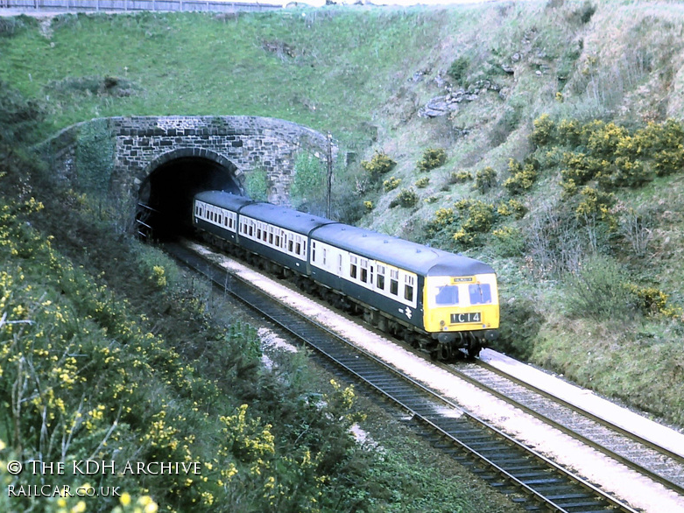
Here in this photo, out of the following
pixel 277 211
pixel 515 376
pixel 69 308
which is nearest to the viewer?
pixel 69 308

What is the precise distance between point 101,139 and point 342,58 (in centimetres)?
2172

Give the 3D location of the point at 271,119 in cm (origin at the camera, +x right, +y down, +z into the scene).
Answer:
(-375, -724, 4033)

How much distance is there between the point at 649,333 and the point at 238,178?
26.2 metres

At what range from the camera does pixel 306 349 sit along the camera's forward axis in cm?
1939

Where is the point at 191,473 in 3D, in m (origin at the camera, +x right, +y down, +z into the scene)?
(-1.62, 2.33, 8.18)

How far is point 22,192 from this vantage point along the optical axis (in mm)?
17978

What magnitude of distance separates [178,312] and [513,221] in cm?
1368

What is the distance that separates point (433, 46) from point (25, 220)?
38.5 meters

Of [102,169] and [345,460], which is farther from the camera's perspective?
[102,169]

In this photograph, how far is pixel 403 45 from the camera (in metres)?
53.1

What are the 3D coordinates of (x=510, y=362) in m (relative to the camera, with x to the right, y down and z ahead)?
(4.23, 2.67, 19.20)

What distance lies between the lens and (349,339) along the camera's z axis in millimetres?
21173

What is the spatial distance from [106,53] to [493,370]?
1562 inches

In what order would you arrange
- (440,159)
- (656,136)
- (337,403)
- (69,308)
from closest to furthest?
(69,308) < (337,403) < (656,136) < (440,159)

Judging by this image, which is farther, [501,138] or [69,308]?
[501,138]

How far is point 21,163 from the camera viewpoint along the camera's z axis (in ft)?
72.2

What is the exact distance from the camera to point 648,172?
76.6 ft

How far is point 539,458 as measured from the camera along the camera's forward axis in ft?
42.2

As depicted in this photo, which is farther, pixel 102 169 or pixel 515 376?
pixel 102 169

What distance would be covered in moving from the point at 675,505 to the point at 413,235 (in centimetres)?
1826

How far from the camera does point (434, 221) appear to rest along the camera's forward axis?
93.3ft

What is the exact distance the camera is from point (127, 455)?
7.40 m
